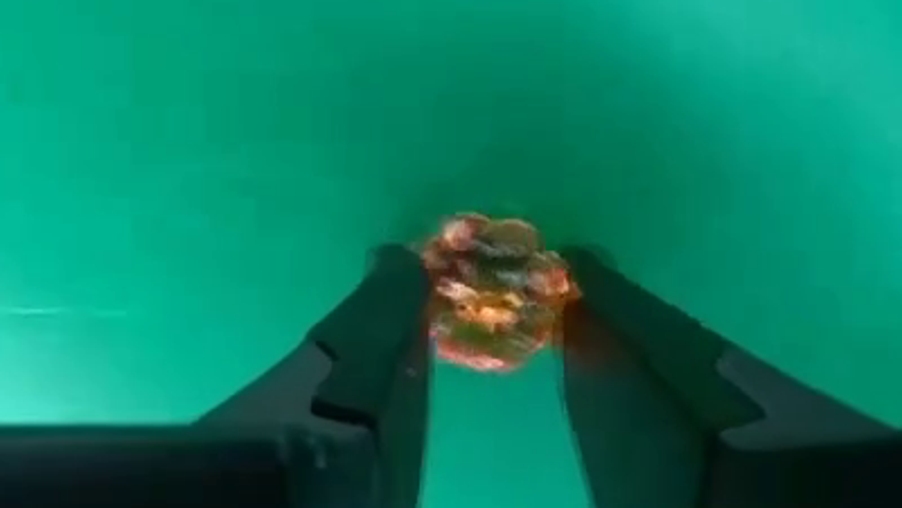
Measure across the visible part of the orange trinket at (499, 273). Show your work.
Actual size ≈ 2.1 cm
Endpoints: (493, 217), (511, 369)
Size in pixels = √((511 - 493)² + (369 - 217)²) = 153 px
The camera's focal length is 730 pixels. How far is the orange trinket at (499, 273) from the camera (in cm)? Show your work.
Distance from the camera = focal length · actual size / size in pixels = 730 · 2.1 / 153 = 10.0 cm
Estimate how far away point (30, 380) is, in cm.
11.2
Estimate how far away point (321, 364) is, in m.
0.069
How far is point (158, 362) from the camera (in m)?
0.111
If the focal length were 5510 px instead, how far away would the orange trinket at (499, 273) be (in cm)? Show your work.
Distance from the camera = focal length · actual size / size in pixels = 5510 · 2.1 / 153 = 75.6 cm
